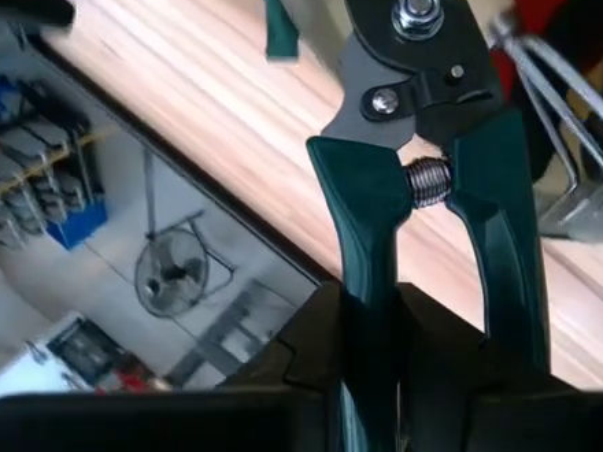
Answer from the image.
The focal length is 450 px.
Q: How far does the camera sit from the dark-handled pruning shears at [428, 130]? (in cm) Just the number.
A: 10.1
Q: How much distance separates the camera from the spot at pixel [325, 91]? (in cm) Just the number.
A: 34.7
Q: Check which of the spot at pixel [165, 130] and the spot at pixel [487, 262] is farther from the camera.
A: spot at pixel [165, 130]
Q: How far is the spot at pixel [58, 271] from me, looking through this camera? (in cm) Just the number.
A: 469.3
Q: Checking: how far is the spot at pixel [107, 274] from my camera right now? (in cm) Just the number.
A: 438.0
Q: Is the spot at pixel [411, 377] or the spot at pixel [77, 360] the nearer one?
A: spot at pixel [411, 377]
